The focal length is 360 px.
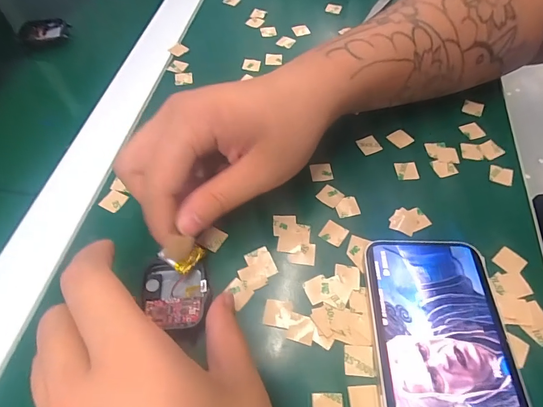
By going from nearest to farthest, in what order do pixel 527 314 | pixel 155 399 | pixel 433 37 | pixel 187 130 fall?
pixel 155 399, pixel 187 130, pixel 527 314, pixel 433 37

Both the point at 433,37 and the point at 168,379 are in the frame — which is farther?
the point at 433,37

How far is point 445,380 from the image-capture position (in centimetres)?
18.2

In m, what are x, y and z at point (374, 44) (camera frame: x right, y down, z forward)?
(0.065, -0.100, 0.229)

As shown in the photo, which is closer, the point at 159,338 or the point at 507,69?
the point at 159,338

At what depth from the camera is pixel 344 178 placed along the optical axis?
0.860ft

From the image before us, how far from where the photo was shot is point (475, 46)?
0.843 feet

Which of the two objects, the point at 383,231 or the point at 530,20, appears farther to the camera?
the point at 530,20

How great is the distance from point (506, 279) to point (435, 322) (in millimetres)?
59

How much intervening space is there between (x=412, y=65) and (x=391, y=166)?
70mm

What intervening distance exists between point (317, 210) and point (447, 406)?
0.130 meters

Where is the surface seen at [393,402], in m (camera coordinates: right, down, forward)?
(0.059, 0.097, 0.177)

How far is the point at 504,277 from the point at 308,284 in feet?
0.390

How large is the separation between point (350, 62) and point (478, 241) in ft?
0.462

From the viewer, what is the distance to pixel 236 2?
397 millimetres

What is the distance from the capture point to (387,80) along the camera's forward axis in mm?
241

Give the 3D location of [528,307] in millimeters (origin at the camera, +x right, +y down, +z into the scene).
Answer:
(148, 60, 209)

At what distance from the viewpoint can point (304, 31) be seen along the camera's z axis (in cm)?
36.9

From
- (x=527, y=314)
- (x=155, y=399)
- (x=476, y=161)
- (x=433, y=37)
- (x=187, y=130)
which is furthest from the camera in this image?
(x=476, y=161)

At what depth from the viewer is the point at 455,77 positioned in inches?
10.68

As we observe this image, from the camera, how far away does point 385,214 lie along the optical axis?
0.802ft

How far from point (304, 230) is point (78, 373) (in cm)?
14.7

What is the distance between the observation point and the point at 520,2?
0.258m
